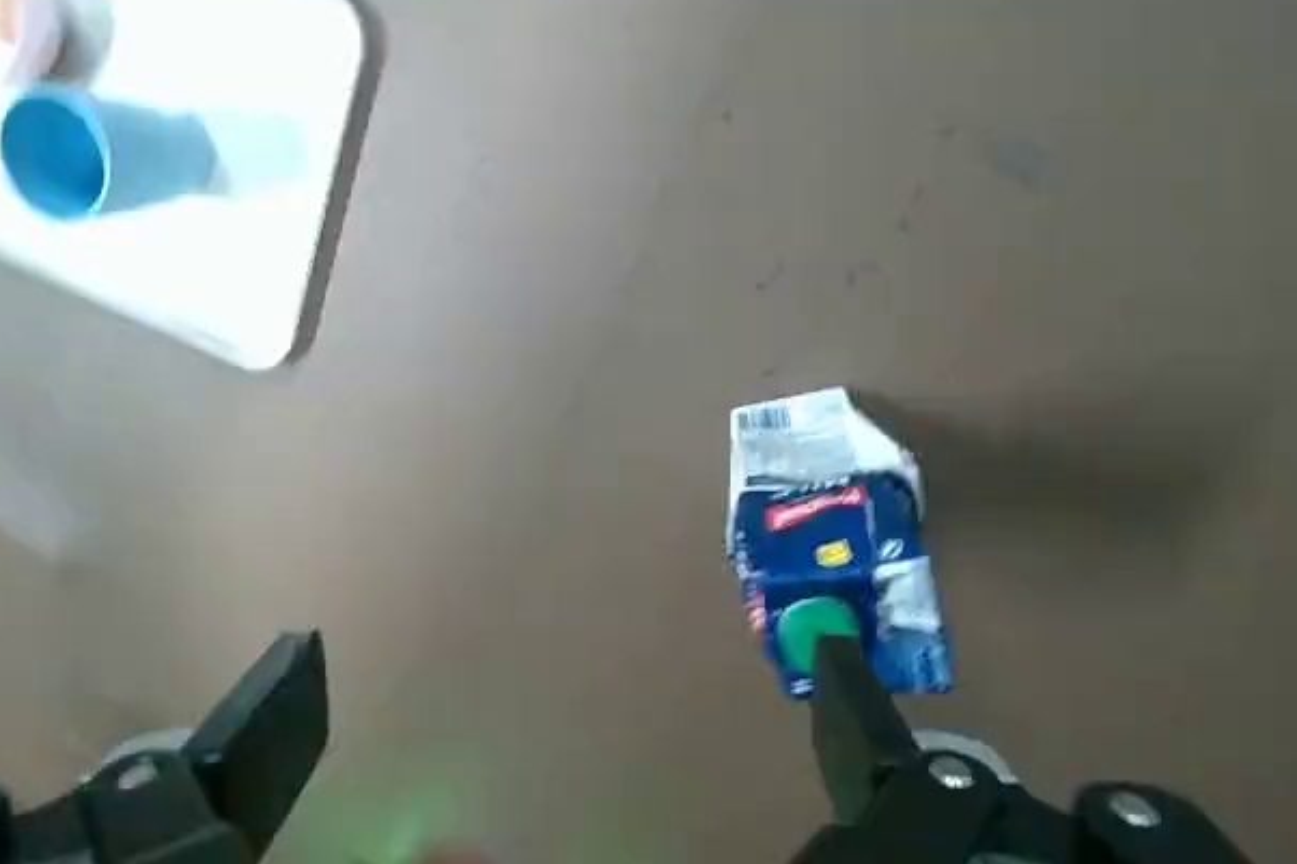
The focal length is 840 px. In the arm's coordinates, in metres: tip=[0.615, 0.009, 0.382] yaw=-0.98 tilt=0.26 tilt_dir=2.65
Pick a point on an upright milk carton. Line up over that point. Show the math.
Upright milk carton: at (830, 541)
Spot straight below the gripper: (751, 299)
Gap right in the image ≈ 0.050 m
Gap up in the image ≈ -0.076 m
Image right, in the arm's axes = (cos(yaw), sin(yaw)) = (cos(-0.98), sin(-0.98)) = (0.557, -0.830)
Image up, in the arm's axes = (-sin(yaw), cos(yaw)) = (0.830, 0.557)
Move = gap right × image right + gap up × image up = 0.050 × (0.557, -0.830) + (-0.076) × (0.830, 0.557) = (-0.035, -0.084) m
Goal = tip + move = (0.615, 0.009) + (-0.035, -0.084) = (0.580, -0.075) m
Length of the move = √((-0.035)² + (-0.084)²) = 0.091 m
Lined up to begin with (within 0.02 m)? 0.091 ≥ 0.02, so no
